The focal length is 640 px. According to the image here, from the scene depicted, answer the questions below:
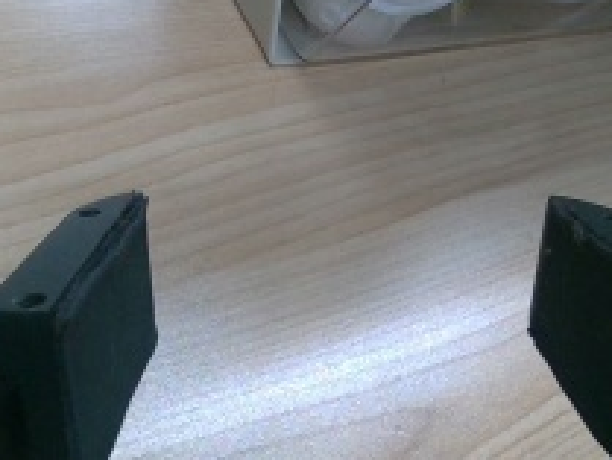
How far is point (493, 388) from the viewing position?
167 mm

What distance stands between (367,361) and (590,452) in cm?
6.3

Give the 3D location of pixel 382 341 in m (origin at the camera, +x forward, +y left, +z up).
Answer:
(0.168, -0.020, -0.030)

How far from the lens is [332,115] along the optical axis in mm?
214

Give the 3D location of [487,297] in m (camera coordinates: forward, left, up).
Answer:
(0.185, -0.053, -0.020)

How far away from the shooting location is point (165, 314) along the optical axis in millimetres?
158

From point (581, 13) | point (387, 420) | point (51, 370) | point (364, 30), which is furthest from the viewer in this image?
point (581, 13)

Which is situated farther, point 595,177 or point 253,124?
point 595,177

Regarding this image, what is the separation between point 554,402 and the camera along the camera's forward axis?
0.169 meters

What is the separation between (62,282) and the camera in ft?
0.247

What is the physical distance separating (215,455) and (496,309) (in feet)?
0.297

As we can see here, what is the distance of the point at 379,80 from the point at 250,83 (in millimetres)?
48

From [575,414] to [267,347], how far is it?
85 mm

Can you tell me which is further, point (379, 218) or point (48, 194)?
point (379, 218)

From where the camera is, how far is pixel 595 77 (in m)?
0.265

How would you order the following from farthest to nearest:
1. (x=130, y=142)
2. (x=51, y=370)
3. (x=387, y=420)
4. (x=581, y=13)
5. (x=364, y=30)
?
(x=581, y=13) > (x=364, y=30) > (x=130, y=142) > (x=387, y=420) > (x=51, y=370)

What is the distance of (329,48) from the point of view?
8.57 inches

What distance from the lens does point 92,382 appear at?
7.9cm

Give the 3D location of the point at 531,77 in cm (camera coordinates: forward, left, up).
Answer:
(25.4, -8.9, 6.0)

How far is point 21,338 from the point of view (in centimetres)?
7.0

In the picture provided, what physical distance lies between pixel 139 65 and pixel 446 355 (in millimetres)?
131

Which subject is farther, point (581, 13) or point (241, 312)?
point (581, 13)
